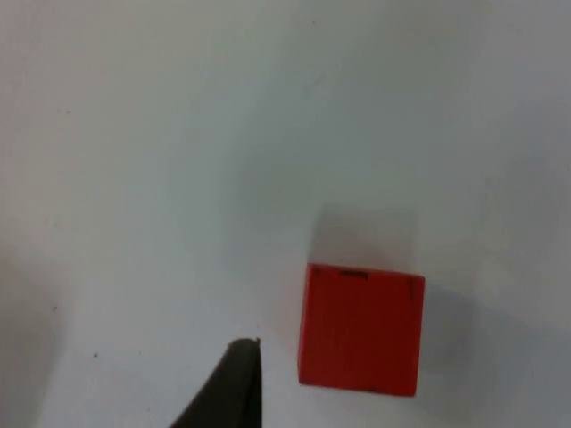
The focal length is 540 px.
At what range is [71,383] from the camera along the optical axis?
283 mm

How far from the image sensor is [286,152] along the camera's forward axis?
28.8 cm

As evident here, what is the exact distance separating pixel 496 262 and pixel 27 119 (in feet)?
0.846

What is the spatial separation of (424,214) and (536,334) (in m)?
0.083

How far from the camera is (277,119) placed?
29.0 cm

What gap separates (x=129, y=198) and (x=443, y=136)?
16.9 cm

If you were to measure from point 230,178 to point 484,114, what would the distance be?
13.8cm

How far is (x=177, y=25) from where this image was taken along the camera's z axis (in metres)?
0.294

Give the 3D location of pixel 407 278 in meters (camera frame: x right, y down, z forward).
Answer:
(0.053, 0.021, 0.233)

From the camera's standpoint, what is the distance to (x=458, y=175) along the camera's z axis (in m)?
0.286

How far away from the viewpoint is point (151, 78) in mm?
292

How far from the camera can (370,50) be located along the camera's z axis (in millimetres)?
291

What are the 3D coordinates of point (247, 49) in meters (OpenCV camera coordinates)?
(-0.020, -0.096, 0.292)

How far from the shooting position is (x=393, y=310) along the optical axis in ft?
0.764

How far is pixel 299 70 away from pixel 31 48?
144mm

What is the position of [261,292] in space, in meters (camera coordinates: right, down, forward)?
(-0.012, 0.033, 0.284)

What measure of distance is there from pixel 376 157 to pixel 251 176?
0.221ft

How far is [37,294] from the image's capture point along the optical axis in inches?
11.26
